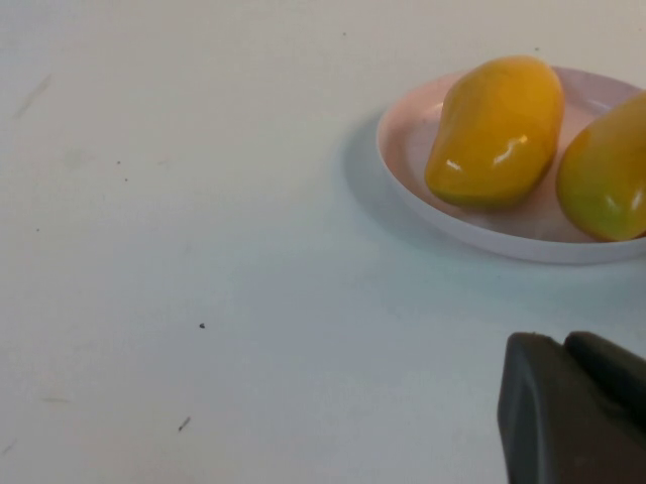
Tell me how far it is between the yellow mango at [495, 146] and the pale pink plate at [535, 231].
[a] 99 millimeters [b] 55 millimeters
b
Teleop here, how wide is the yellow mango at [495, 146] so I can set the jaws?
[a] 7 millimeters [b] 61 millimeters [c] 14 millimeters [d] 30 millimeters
b
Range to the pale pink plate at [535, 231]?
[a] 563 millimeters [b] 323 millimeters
b
